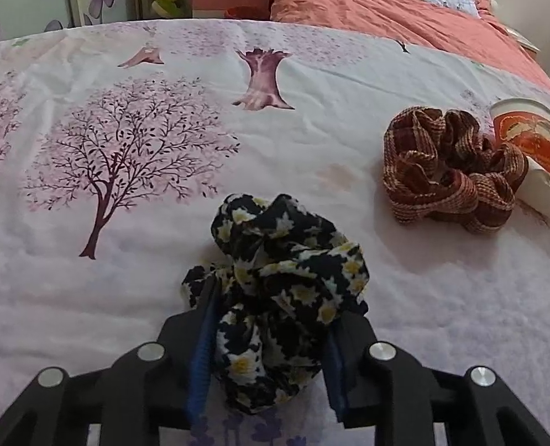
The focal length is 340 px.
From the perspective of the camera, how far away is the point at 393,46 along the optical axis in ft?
1.013

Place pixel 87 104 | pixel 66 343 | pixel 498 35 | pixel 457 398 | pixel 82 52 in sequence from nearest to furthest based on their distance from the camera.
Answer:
pixel 457 398
pixel 66 343
pixel 87 104
pixel 82 52
pixel 498 35

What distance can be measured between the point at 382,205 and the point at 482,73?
0.943 feet

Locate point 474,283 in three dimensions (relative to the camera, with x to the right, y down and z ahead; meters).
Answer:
(0.097, 0.030, 0.142)

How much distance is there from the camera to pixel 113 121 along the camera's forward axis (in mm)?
185

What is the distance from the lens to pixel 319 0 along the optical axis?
1.118 m

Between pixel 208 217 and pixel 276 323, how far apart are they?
0.221ft

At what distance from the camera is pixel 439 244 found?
0.154 m

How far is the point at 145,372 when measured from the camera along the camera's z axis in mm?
69

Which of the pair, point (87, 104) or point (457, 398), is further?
point (87, 104)

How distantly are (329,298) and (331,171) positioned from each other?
9.9 centimetres

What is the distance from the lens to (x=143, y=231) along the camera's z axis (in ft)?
0.461

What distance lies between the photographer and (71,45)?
0.254 meters

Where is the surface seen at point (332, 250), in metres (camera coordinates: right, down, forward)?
(0.017, 0.008, 0.099)

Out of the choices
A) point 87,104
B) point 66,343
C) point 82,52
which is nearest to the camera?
point 66,343

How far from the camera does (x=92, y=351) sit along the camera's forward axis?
106 millimetres

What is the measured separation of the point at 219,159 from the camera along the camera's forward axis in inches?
6.80

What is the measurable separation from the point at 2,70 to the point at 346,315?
35.7 centimetres

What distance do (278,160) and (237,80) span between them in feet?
0.282

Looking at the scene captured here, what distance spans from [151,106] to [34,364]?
0.535 feet

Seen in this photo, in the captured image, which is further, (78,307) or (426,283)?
(426,283)

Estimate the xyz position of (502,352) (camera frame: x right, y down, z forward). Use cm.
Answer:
(10.4, 6.0, 12.1)

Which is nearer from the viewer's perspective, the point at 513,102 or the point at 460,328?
the point at 460,328
